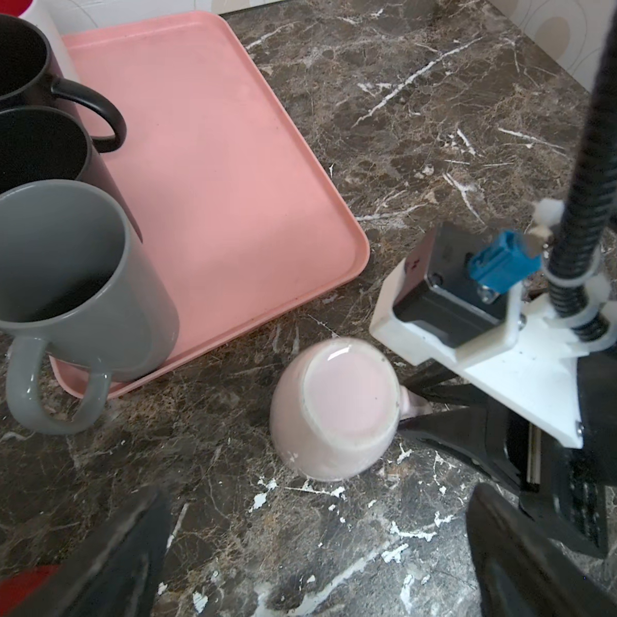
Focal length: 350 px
Prompt: Homework: in the wrist camera image, how far above or below the gripper axis is the dark mug at (24, 144)? Roughly is fine.
Response: 8 centimetres up

Prompt: to get to the grey mug at (52, 275), which way does the gripper go and how far on each axis
Roughly is fine.
Response: 17 centimetres left, 1 centimetre up, 15 centimetres forward

Prompt: How far is the dark mug at (24, 144) beyond where the jaws currently end, along the gripper axis? Roughly is fine.
Response: approximately 20 centimetres

Prompt: The gripper needs to line up with the dark mug at (24, 144); what side-to-side move does that take? Roughly is fine.
Response: 19 centimetres left

Prompt: Does the TCP fall short of the pink tray at (254, 238) after 20 centimetres along its heading?
Response: yes

Prompt: left shift needed to align gripper with the pink tray at (254, 238)?
Response: yes

